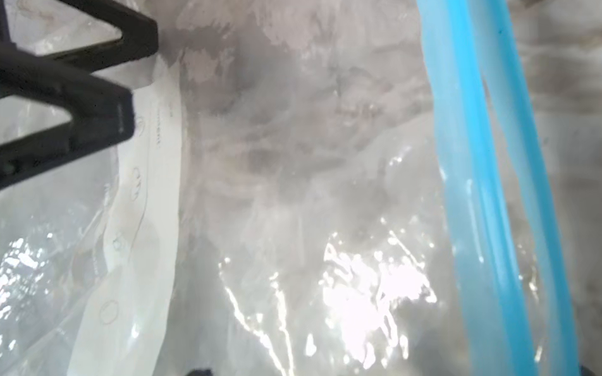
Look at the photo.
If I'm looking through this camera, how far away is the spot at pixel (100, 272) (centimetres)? The depth is 24.3 centimetres.
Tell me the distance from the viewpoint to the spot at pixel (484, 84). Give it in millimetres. 106 millimetres, roughly.
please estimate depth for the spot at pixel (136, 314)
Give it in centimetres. Approximately 21.6 centimetres.
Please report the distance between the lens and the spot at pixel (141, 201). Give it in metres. Somewhere near 0.222 metres.
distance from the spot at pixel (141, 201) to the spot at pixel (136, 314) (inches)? My estimate is 1.9 inches.
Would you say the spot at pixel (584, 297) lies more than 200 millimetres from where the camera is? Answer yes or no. No.
